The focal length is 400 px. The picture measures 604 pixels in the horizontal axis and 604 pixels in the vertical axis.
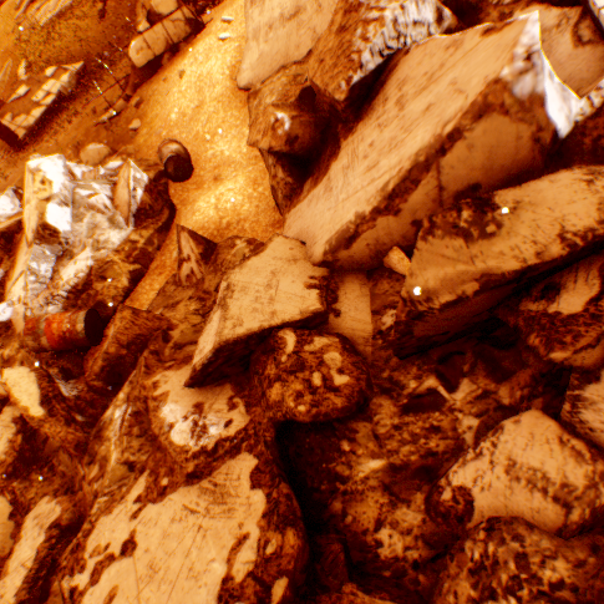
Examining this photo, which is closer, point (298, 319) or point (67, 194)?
point (298, 319)

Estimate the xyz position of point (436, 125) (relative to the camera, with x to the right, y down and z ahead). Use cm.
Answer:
(100, -132, 306)

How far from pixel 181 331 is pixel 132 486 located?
1.93 meters

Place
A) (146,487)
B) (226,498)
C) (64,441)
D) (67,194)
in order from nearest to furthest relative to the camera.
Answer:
(226,498), (146,487), (64,441), (67,194)

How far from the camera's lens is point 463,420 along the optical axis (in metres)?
3.03

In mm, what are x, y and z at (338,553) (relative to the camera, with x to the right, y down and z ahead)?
(238, 1706, 2675)

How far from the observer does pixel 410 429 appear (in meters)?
3.14

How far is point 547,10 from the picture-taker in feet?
14.0

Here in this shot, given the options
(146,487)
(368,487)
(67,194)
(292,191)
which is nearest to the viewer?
(368,487)

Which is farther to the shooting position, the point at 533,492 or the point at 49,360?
the point at 49,360

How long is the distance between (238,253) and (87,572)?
384cm

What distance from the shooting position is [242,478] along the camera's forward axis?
2.90 metres

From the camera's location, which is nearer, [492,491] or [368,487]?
[492,491]

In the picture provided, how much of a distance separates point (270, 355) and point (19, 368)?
3.23m

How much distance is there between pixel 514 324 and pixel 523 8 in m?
3.81

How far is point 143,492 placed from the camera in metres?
3.29

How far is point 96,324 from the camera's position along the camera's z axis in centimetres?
569

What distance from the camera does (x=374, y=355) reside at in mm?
3615

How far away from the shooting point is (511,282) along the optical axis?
272cm

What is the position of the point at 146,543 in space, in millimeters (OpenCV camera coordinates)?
(-1144, 1771, 2827)

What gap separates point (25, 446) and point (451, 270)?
524 centimetres

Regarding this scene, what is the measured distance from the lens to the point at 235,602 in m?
2.24

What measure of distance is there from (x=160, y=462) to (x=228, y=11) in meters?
10.7
